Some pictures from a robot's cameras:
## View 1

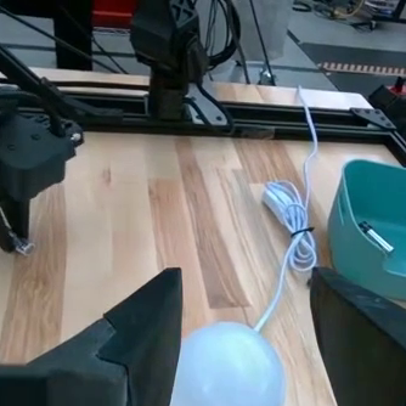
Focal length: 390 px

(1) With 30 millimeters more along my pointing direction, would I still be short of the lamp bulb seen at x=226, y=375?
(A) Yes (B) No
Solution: A
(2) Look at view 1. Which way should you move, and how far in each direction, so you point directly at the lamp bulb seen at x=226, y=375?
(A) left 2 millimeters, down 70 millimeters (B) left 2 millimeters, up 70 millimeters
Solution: A
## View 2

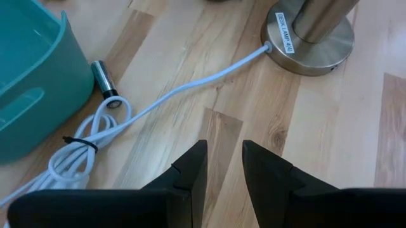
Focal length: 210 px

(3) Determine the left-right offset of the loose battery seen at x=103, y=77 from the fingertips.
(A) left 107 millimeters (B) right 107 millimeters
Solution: A
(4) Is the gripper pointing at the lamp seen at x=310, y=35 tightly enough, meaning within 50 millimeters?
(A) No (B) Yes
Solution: A
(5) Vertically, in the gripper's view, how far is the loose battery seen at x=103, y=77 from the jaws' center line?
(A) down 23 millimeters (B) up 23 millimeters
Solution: B
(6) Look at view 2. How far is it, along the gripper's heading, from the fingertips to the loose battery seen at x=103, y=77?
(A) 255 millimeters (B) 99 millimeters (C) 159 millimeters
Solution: B
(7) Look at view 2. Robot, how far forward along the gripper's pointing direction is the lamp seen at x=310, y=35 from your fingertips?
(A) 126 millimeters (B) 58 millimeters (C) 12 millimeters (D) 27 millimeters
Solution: A
